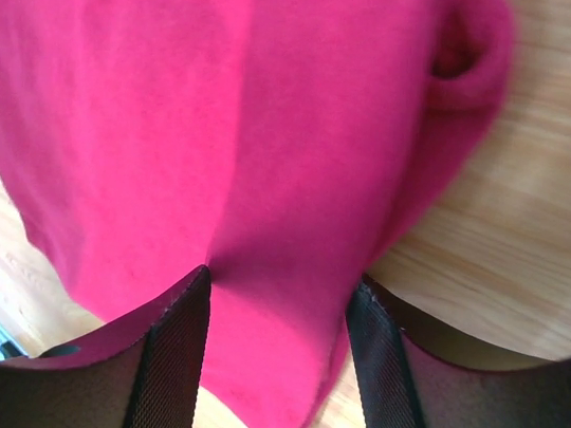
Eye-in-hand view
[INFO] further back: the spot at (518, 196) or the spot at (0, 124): The spot at (0, 124).
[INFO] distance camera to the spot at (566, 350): 111mm.
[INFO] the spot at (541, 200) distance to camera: 103mm.
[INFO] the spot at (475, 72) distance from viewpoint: 95mm.
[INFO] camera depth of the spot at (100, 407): 60mm.
